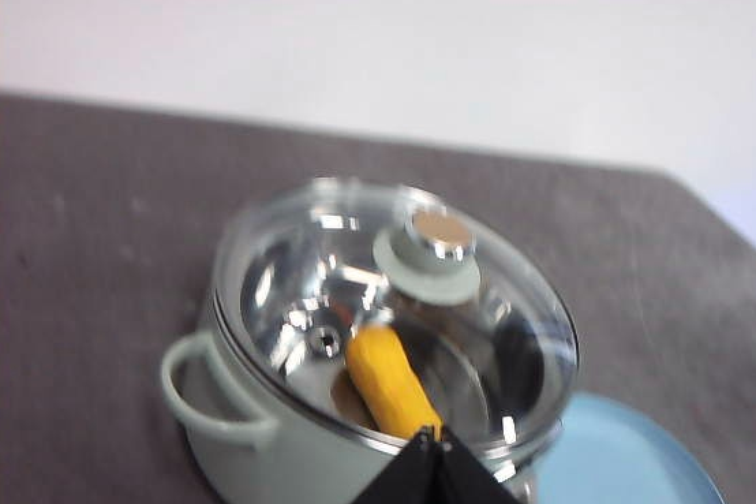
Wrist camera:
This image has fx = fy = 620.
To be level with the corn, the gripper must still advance 26 centimetres.
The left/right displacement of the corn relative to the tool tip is 3 centimetres left.
